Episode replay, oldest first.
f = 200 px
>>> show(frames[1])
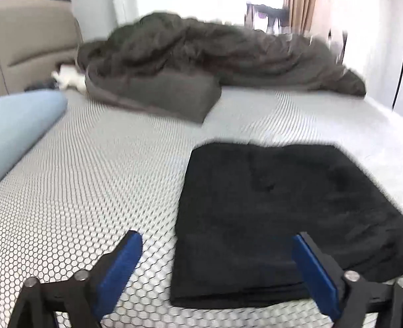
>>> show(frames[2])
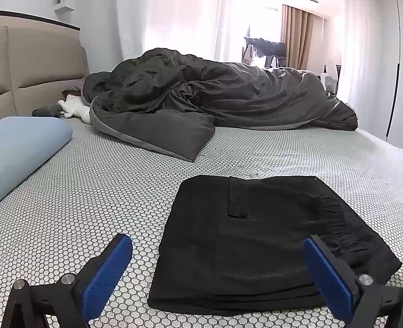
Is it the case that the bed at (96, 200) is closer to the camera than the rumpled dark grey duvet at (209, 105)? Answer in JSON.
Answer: {"answer": true}
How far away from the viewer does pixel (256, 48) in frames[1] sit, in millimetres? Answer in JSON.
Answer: {"answer_mm": 783}
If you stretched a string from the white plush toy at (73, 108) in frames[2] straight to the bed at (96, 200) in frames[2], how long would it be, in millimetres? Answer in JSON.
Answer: {"answer_mm": 1033}
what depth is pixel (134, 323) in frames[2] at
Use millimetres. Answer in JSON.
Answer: {"answer_mm": 158}
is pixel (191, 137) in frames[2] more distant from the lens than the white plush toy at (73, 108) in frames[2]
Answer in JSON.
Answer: {"answer": false}
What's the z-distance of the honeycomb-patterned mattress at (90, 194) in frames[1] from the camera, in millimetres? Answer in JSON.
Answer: {"answer_mm": 276}
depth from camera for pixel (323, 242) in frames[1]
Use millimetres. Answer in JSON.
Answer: {"answer_mm": 205}
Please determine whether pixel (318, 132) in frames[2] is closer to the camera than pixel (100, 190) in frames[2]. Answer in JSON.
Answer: {"answer": false}
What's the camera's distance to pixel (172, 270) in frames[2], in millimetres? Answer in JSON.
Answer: {"answer_mm": 226}
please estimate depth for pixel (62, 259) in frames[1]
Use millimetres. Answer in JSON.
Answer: {"answer_mm": 178}
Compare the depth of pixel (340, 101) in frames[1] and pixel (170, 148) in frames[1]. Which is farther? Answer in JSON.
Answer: {"answer": "pixel (340, 101) in frames[1]"}
